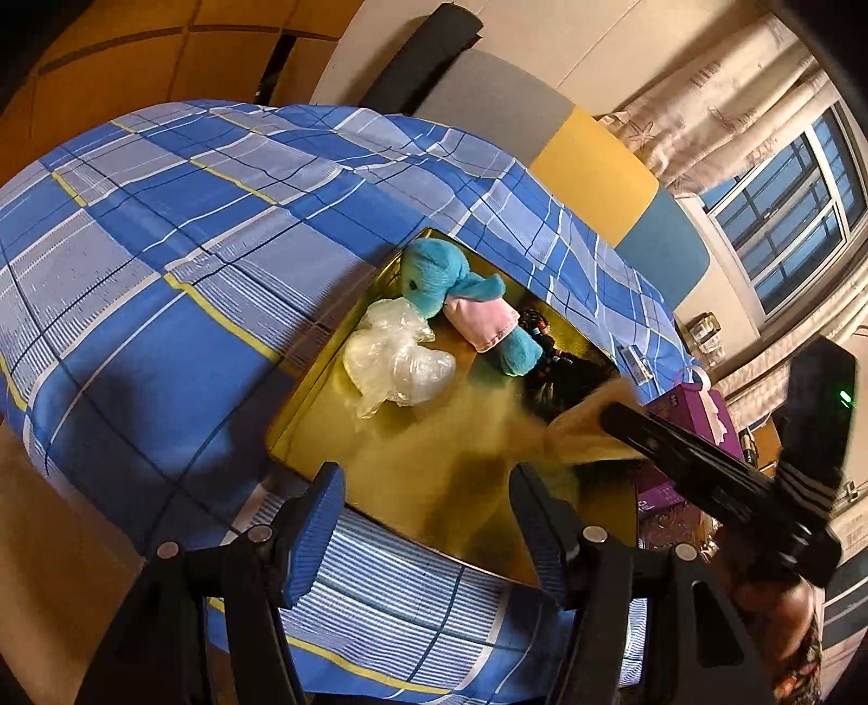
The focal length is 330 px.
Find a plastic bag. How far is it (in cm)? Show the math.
Pixel: (387, 363)
Endpoints: (382, 299), (411, 405)
Size in pixels = sqrt((411 - 382)^2 + (405 - 299)^2) = 110 px
Physical size: about 7.2 cm
Distance from the camera = focal length * physical size / size in pixels = 330 * 7.2 / 110 = 21.6 cm
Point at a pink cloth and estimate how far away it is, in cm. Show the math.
Pixel: (483, 324)
Endpoints: (460, 332), (493, 300)
Size in pixels = sqrt((493 - 460)^2 + (332 - 300)^2) = 46 px
Physical size: about 4.0 cm
Distance from the camera = focal length * physical size / size in pixels = 330 * 4.0 / 46 = 28.7 cm
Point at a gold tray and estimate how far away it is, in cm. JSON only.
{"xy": [429, 468], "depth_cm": 21.9}
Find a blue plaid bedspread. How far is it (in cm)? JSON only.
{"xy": [185, 253], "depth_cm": 21.0}
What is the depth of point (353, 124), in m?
0.524
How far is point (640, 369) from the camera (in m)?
0.508
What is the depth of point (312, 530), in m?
0.083
